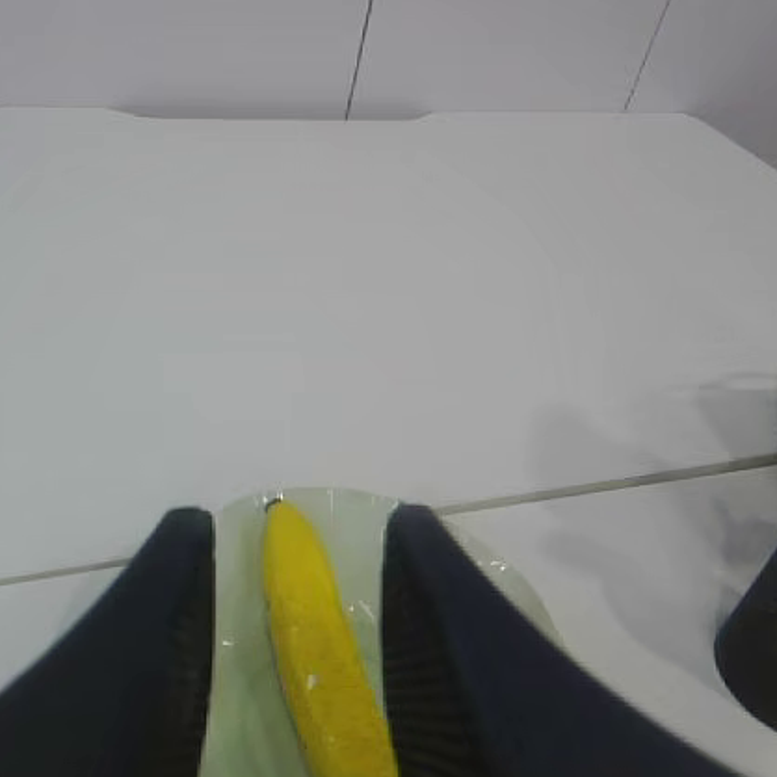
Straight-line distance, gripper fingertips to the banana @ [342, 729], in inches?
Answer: 12.8
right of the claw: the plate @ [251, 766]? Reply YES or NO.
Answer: NO
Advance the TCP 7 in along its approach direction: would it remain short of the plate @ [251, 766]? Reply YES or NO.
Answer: YES
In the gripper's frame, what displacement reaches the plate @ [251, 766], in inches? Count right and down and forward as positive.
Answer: -0.8, 10.7, 9.0
